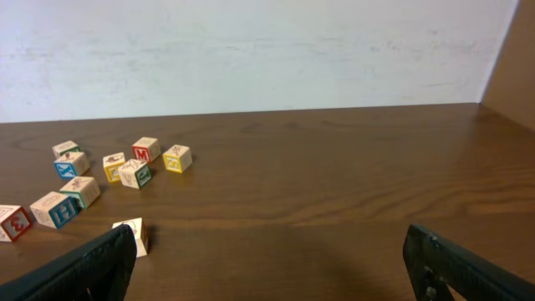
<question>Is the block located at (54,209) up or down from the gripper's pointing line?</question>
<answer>Down.</answer>
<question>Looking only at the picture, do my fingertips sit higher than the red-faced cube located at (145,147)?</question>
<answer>No.</answer>
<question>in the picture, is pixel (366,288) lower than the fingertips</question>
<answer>Yes.</answer>
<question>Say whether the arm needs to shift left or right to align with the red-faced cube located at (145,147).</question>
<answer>Left.</answer>
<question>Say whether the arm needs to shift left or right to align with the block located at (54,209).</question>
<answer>Left.</answer>
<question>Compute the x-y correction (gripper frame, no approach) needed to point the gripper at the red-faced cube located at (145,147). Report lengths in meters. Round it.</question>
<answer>Left 0.19 meters / down 0.11 meters.</answer>
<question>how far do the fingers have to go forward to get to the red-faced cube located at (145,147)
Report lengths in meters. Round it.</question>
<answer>~0.32 meters.</answer>
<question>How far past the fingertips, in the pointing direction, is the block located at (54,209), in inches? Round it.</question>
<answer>~7 inches.</answer>
